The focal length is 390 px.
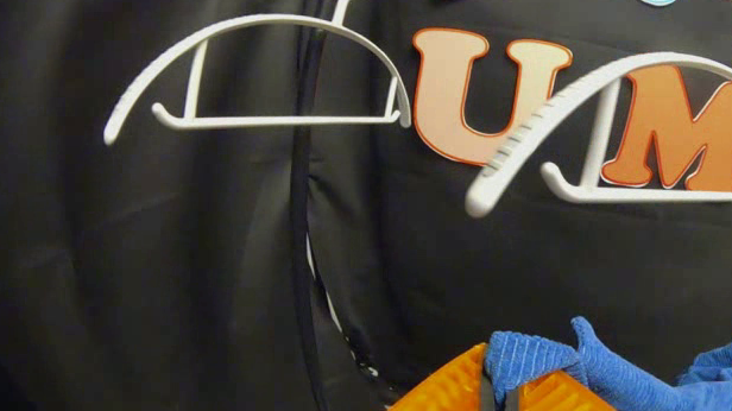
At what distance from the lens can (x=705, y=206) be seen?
57.2cm

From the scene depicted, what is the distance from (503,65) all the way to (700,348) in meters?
1.003

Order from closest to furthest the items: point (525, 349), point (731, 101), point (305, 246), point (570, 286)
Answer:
point (525, 349)
point (305, 246)
point (731, 101)
point (570, 286)

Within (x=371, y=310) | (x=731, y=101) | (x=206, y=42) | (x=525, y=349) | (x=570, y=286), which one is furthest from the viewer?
(x=371, y=310)

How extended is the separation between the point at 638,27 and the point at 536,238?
563 mm

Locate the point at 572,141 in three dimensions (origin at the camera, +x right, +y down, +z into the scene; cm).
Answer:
(40.5, -14.3, 66.2)

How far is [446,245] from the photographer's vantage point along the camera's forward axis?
2.809 ft

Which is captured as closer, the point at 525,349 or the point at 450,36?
the point at 525,349

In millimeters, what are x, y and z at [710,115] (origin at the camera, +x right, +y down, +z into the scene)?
(664, -197, 499)

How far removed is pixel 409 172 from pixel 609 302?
0.589 meters

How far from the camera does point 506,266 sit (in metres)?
0.813

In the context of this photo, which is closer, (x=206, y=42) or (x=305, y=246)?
(x=206, y=42)

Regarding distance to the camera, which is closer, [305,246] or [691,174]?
[305,246]

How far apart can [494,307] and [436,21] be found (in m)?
0.757

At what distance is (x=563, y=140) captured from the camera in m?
0.669

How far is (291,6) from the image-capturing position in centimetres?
70.8

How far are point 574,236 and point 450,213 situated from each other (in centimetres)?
28.0

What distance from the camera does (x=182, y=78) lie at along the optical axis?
21.36 inches

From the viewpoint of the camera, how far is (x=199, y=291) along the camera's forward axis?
663mm

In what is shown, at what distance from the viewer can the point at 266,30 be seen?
672 millimetres

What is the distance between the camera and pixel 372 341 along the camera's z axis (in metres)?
1.063

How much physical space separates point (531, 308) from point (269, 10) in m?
0.953

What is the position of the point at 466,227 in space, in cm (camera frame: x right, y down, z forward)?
(22.0, 5.7, 82.0)
